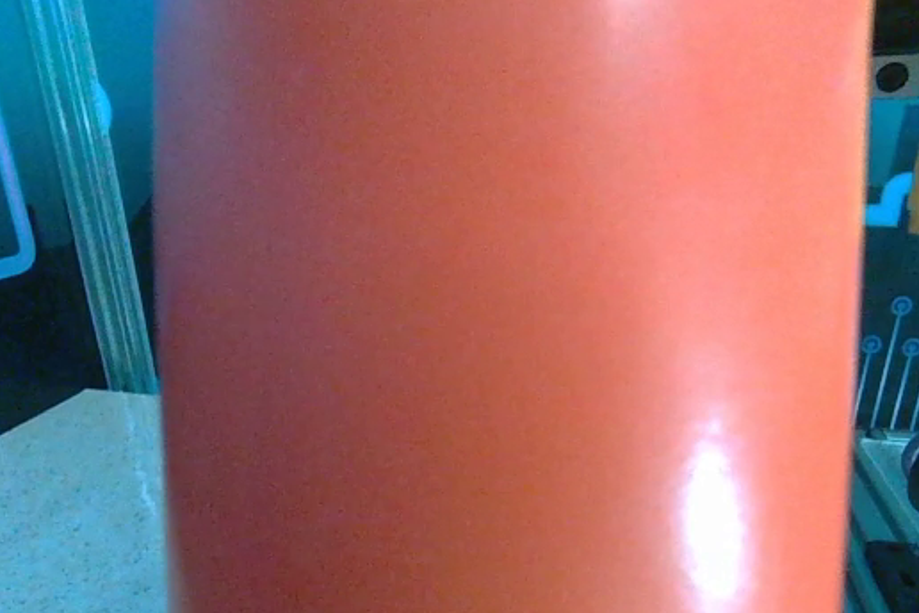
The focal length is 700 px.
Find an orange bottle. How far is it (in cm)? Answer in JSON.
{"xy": [508, 248], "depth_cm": 4.1}
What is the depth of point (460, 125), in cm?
4.1
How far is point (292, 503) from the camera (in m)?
0.045
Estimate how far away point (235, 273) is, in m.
0.045
